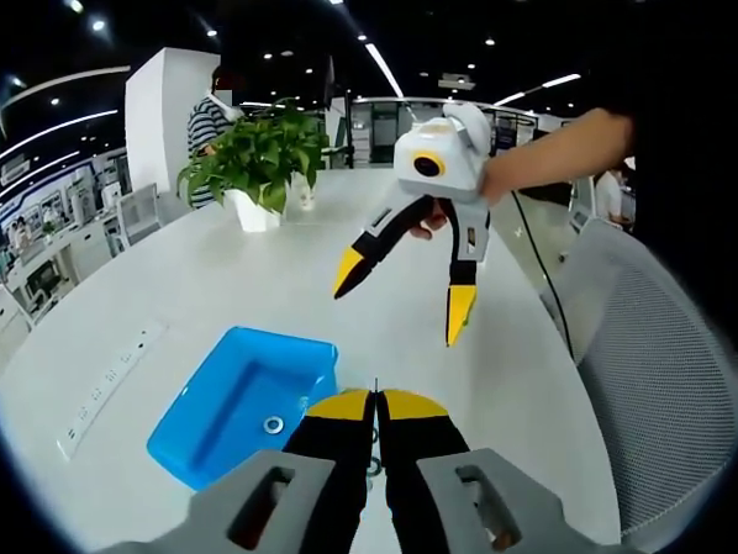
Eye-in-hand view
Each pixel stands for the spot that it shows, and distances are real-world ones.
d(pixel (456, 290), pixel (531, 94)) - 247 in
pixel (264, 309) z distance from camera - 14 in
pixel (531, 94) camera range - 147 in
